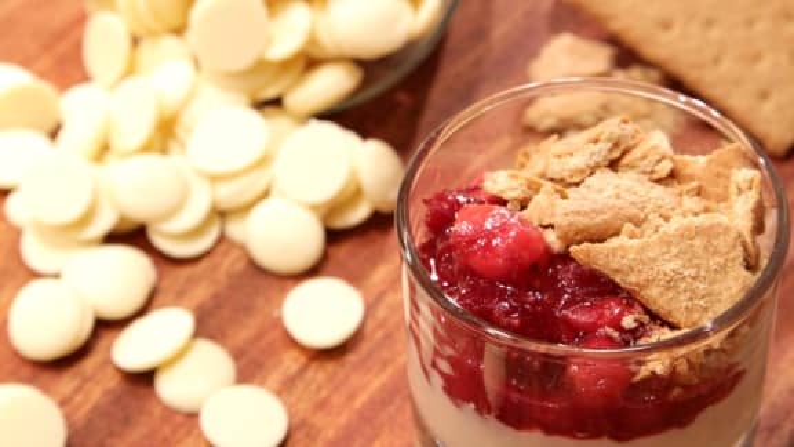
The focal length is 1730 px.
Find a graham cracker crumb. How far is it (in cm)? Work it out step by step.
Position in the image: (677, 268)
Opposite edges: (571, 254), (751, 275)
Size in the image = sqrt((751 - 571)**2 + (275 - 254)**2) = 181 px
Actual size ~ 3.3 cm
Distance from the camera = focal length * actual size / size in the image = 1730 * 3.3 / 181 = 31.5 cm
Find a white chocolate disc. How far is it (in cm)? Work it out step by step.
Position in the image: (112, 279)
Opposite edges: (62, 271), (153, 287)
Size in the image = sqrt((153 - 62)**2 + (287 - 271)**2) = 92 px
Actual size ~ 2.3 cm
Distance from the camera = focal length * actual size / size in the image = 1730 * 2.3 / 92 = 43.2 cm
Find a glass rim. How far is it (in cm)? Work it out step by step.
Position in the image: (615, 88)
Opposite edges: (397, 204), (789, 229)
Size in the image = sqrt((789 - 397)**2 + (229 - 204)**2) = 393 px
Actual size ~ 7.3 cm
Distance from the camera = focal length * actual size / size in the image = 1730 * 7.3 / 393 = 32.1 cm
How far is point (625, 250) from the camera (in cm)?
31.0
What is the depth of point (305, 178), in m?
0.43
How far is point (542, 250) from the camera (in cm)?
31.6
